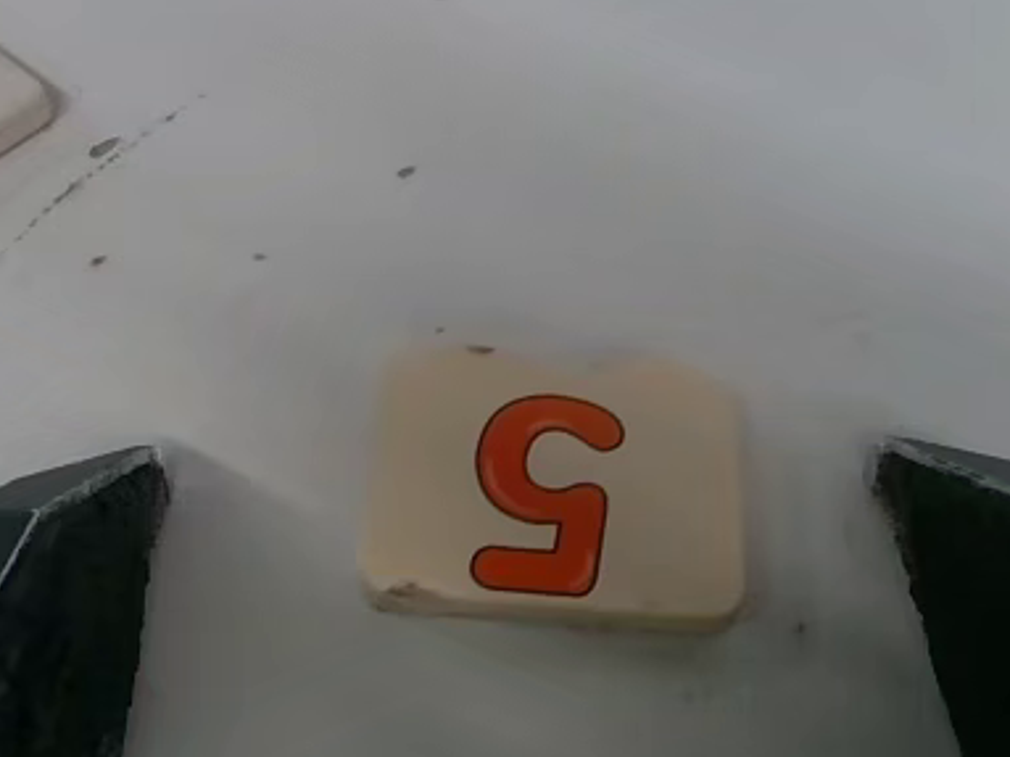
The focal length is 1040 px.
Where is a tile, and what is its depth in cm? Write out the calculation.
Location: (539, 489)
Opposite edges: (371, 475), (740, 499)
Apparent span = √((740 − 371)² + (499 − 475)²) = 370 px
True span ≈ 3.5 cm
Distance from the camera = focal length × true span ÷ apparent span = 1040 × 3.5 ÷ 370 = 9.8 cm
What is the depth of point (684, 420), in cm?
10.2
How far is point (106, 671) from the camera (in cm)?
8.6
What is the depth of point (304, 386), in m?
0.109
